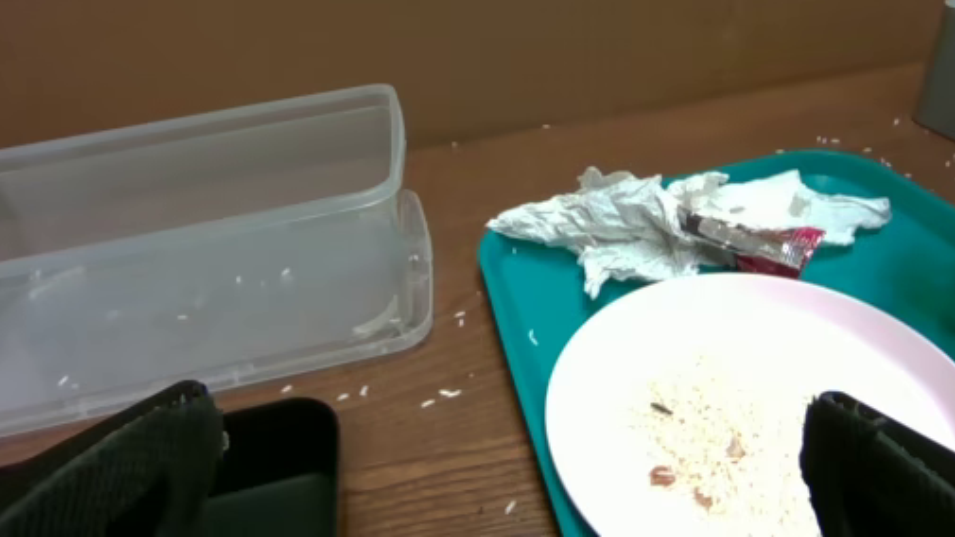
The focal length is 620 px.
Horizontally, is the gripper to the left or right of the teal tray @ column 902, row 271 in the frame?
Answer: left
How should the teal tray @ column 902, row 271 be displaced, using the camera's left/right, up/down and forward/back directions, so that it sits where the white plate @ column 772, row 322 is? Round it.
Answer: left 10cm, down 2cm, back 4cm
